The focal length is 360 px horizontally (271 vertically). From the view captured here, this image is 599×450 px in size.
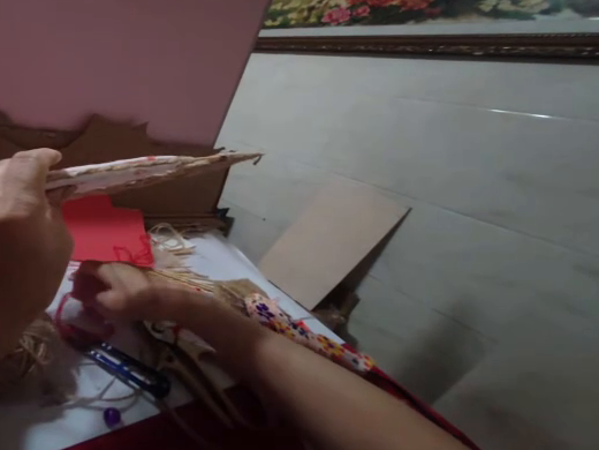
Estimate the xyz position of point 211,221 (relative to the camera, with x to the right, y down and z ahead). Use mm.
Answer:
(-152, 2, 748)

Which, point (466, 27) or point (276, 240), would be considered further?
point (276, 240)

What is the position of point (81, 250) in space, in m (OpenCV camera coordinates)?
(-0.279, 0.064, 0.468)

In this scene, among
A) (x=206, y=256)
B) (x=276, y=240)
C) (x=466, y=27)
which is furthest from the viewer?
(x=276, y=240)

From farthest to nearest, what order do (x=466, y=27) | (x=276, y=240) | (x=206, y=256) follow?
(x=276, y=240) → (x=466, y=27) → (x=206, y=256)

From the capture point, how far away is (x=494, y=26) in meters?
1.290

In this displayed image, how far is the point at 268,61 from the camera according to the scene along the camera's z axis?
5.449ft

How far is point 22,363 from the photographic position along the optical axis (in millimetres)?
257

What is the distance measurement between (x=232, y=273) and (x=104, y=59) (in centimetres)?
49.8

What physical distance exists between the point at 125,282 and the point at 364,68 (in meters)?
1.492

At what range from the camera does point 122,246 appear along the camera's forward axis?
0.513m

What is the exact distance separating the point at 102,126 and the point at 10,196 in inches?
19.33

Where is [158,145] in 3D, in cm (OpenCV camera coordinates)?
(-22.6, -18.3, 63.6)

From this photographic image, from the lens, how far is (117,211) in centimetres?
58.7

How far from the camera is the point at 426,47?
137.7 centimetres

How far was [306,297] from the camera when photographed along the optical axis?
1.747 metres

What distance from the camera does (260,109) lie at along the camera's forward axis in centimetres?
176.8

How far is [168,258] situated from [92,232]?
12.9cm

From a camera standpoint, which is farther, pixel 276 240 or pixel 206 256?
pixel 276 240

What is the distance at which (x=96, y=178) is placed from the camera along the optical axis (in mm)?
205

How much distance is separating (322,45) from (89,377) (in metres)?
1.670

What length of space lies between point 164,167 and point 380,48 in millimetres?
1448
